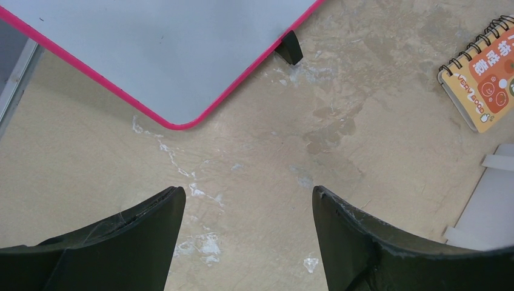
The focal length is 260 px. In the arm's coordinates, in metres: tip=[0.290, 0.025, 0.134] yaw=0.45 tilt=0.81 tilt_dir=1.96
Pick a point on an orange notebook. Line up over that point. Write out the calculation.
Orange notebook: at (475, 78)
Going straight down, the gripper lands at: (245, 169)
Gap right in the image ≈ 0.238 m
Gap up in the image ≈ 0.095 m
Image right, in the arm's axes = (cos(yaw), sin(yaw)) = (cos(0.45), sin(0.45)) = (0.900, 0.435)
Image up, in the arm's axes = (-sin(yaw), cos(yaw)) = (-0.435, 0.900)
Move = gap right · image right + gap up · image up = 0.238 · (0.900, 0.435) + 0.095 · (-0.435, 0.900) = (0.173, 0.189) m
Target = tip + move = (0.290, 0.025) + (0.173, 0.189) = (0.463, 0.214) m
Length of the move = √(0.173² + 0.189²) = 0.256 m
Lined up to begin with (within 0.02 m)? 0.256 ≥ 0.02, so no
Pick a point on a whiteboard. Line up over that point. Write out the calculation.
Whiteboard: at (170, 53)
Going straight down, the gripper lands at: (245, 169)
Gap right in the image ≈ -0.056 m
Gap up in the image ≈ 0.094 m
Image right, in the arm's axes = (cos(yaw), sin(yaw)) = (cos(0.45), sin(0.45)) = (0.900, 0.435)
Image up, in the arm's axes = (-sin(yaw), cos(yaw)) = (-0.435, 0.900)
Move = gap right · image right + gap up · image up = -0.056 · (0.900, 0.435) + 0.094 · (-0.435, 0.900) = (-0.091, 0.060) m
Target = tip + move = (0.290, 0.025) + (-0.091, 0.060) = (0.199, 0.085) m
Length of the move = √((-0.091)² + 0.060²) = 0.109 m
Lined up to begin with (within 0.02 m)? 0.109 ≥ 0.02, so no
